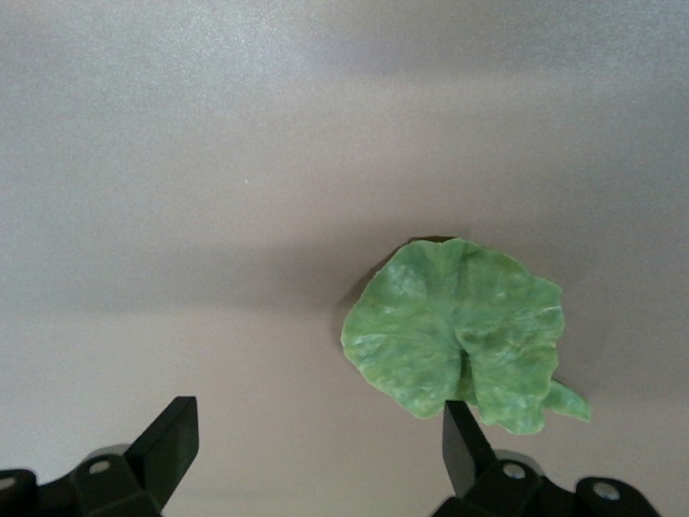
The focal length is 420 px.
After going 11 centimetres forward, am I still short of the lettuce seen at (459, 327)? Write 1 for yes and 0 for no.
0
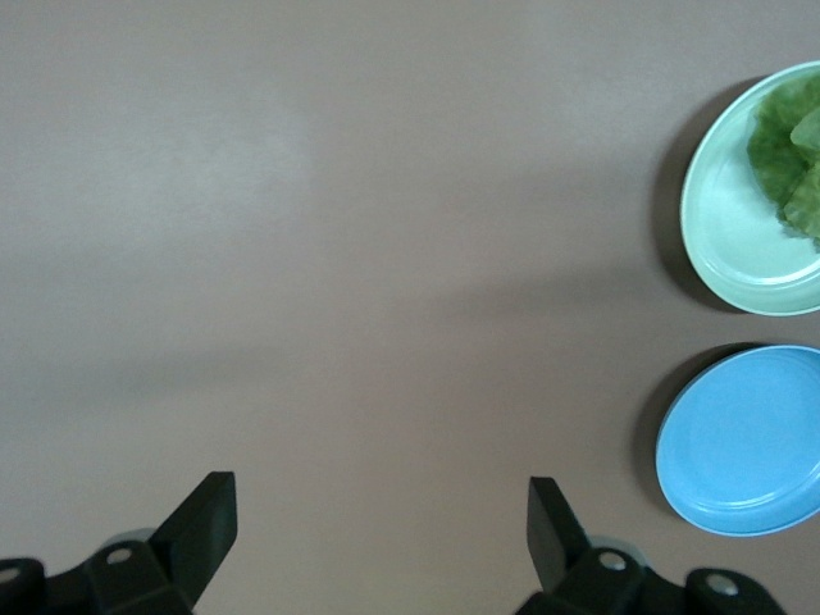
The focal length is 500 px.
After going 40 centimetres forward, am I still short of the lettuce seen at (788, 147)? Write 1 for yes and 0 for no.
0
